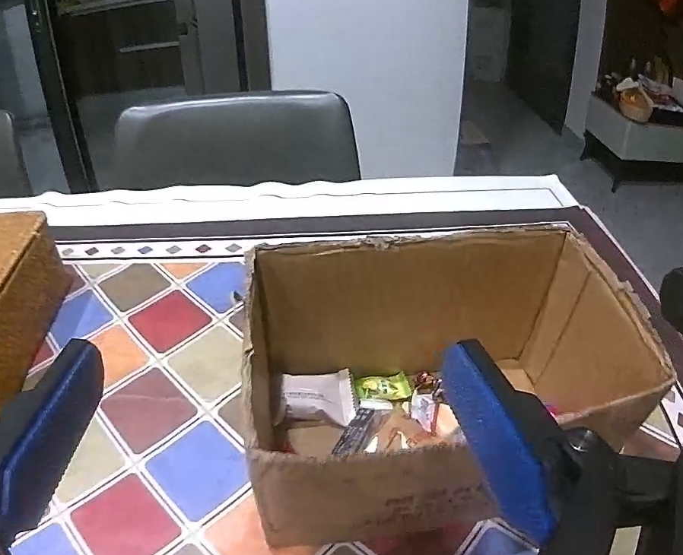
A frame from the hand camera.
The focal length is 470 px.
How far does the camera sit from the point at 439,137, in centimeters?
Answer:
Around 144.5 cm.
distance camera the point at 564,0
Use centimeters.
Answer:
Around 226.8 cm.
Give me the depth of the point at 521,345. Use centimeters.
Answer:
Around 38.9 cm.
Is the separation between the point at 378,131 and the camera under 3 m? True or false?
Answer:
True.
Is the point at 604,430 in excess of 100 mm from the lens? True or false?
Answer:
True.
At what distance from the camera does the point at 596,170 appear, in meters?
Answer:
Around 2.263 m.
